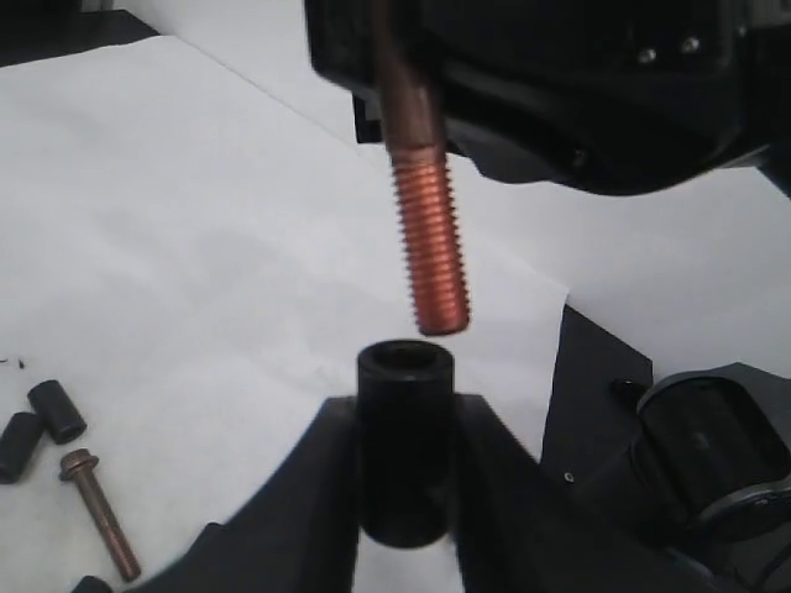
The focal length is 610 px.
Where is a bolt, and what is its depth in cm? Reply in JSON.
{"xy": [108, 524], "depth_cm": 31.1}
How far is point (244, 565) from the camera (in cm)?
6.5
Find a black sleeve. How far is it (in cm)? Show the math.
Pixel: (407, 409)
Edge pixels: (405, 340), (405, 547)
Span in the image = 547 - 340 = 207 px
Real span ≈ 3.5 cm
Depth = focal length × real span / span in the image = 610 × 3.5 / 207 = 10.3 cm
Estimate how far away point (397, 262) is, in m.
0.608
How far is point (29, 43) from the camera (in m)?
0.599
